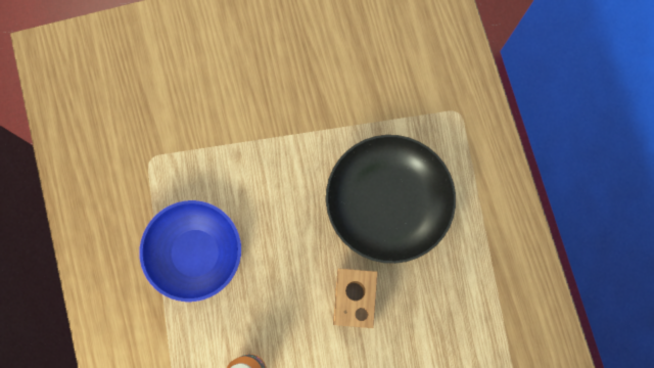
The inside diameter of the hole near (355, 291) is 2.4 centimeters.
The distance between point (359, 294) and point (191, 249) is 21.7 centimeters.
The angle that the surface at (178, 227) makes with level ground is 30 degrees.
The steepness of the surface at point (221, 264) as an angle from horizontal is 29 degrees.
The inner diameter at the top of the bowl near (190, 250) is 11.5 centimeters.
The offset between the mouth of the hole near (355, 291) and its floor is 4.1 centimeters.
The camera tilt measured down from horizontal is 79 degrees.
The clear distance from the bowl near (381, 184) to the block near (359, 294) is 1.3 centimeters.
